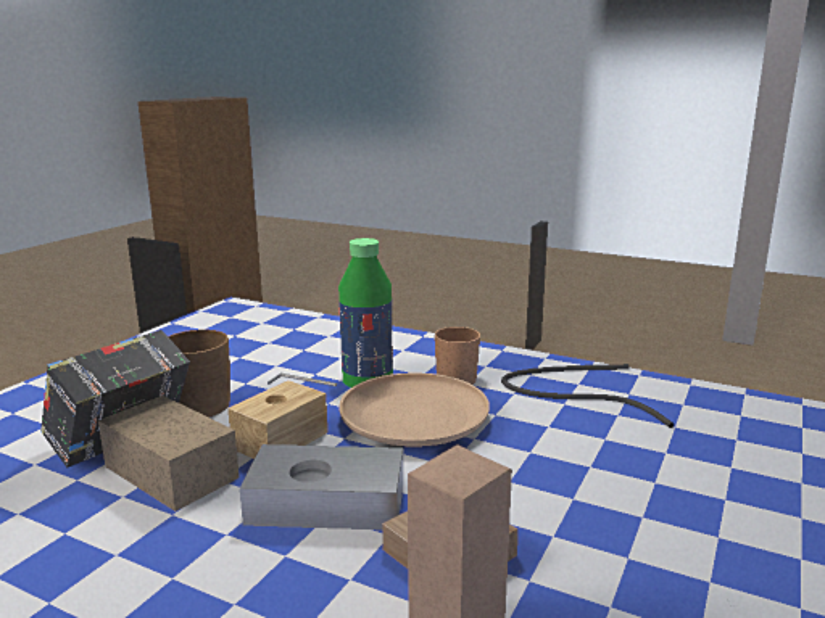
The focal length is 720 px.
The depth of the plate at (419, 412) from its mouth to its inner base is 1.4 cm.
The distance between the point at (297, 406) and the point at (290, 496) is 12.2 cm.
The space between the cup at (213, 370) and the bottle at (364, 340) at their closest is 11.9 cm.
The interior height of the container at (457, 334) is 4.6 cm.
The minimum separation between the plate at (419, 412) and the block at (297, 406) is 1.4 cm.
